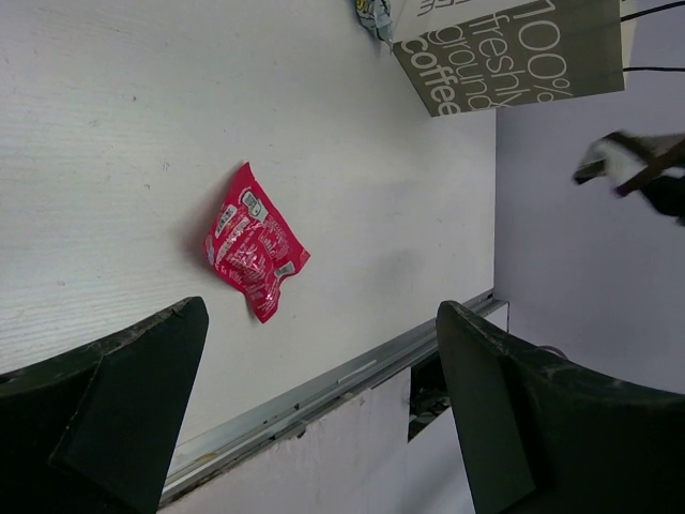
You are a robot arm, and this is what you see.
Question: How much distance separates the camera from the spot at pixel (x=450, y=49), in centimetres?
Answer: roughly 46.4 cm

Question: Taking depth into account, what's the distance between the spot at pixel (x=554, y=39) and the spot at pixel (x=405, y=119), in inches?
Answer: roughly 6.9 in

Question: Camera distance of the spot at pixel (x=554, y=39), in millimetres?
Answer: roughly 409 mm

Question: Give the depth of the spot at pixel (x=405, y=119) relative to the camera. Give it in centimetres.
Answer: roughly 52.0 cm

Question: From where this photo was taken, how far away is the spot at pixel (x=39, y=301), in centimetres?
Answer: roughly 23.5 cm

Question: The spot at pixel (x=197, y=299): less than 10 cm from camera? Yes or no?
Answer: no

